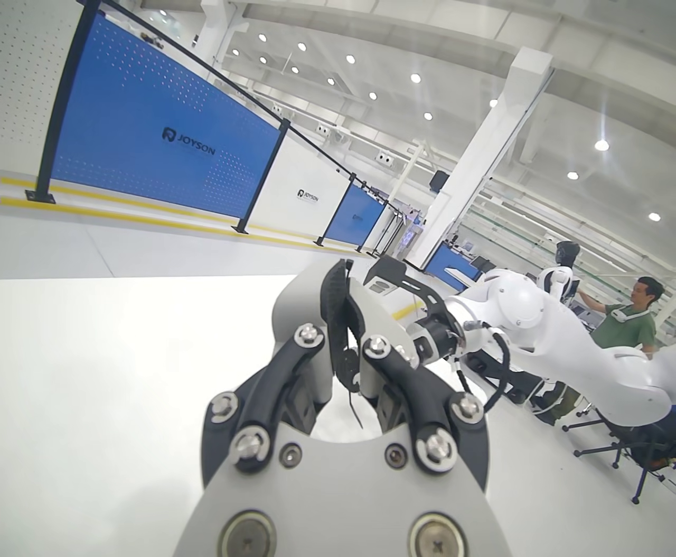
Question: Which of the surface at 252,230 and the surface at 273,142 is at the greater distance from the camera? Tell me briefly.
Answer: The surface at 252,230, I'd say.

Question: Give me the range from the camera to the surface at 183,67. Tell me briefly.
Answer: Approximately 1.45 metres.

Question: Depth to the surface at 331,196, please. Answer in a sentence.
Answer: It's roughly 3.26 metres from the lens.

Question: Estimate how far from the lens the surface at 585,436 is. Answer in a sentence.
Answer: Its depth is about 2.35 metres.

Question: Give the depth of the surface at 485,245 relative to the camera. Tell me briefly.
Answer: About 5.52 metres.

